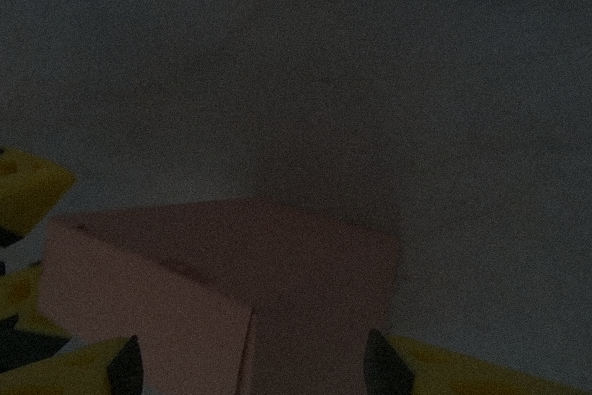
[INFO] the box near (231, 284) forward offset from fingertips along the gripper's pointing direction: 35 mm
